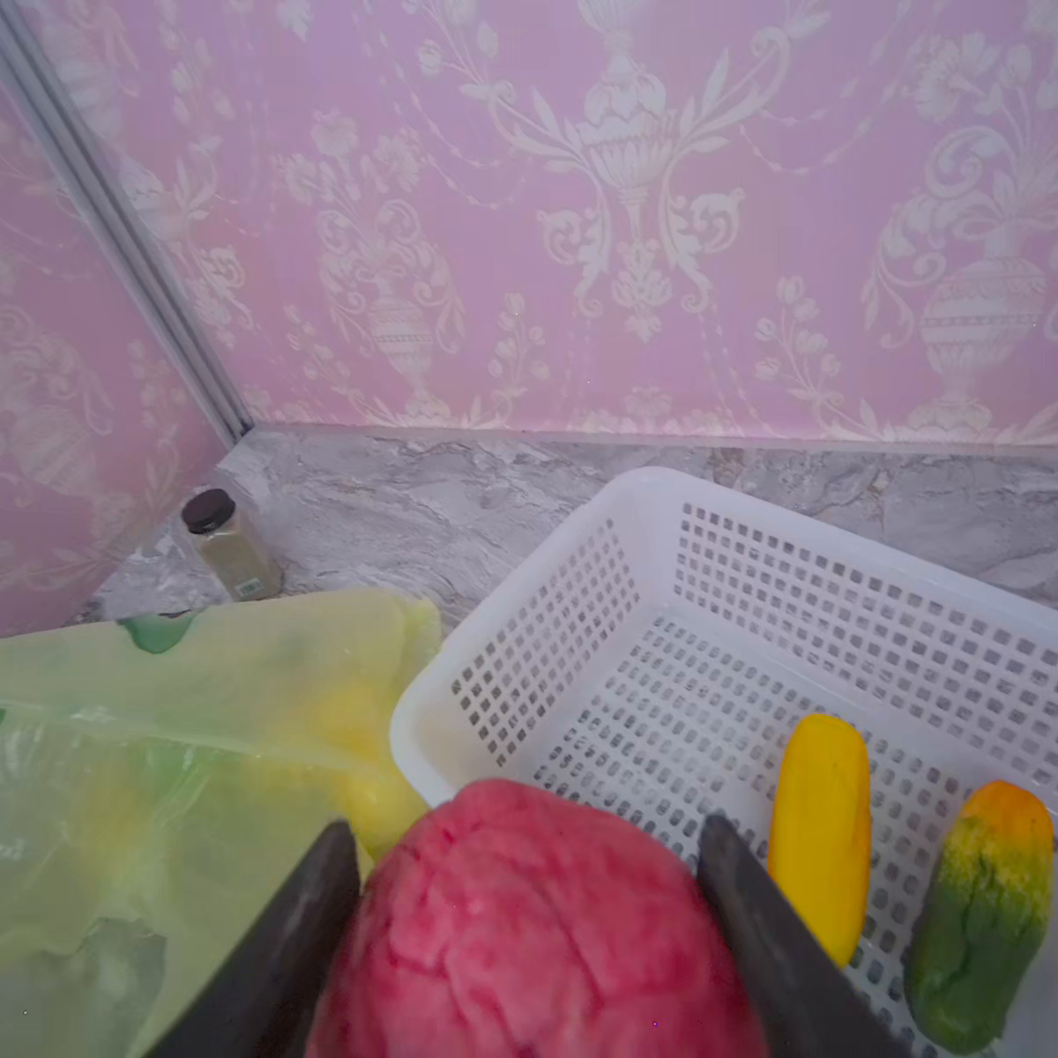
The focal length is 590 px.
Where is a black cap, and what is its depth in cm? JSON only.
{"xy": [206, 512], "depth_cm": 52.0}
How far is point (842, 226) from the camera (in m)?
0.476
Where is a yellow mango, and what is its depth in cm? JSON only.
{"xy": [823, 824], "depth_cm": 30.2}
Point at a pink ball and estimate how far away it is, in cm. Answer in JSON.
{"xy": [535, 938], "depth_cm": 7.1}
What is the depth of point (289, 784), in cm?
31.8
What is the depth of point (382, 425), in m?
0.790
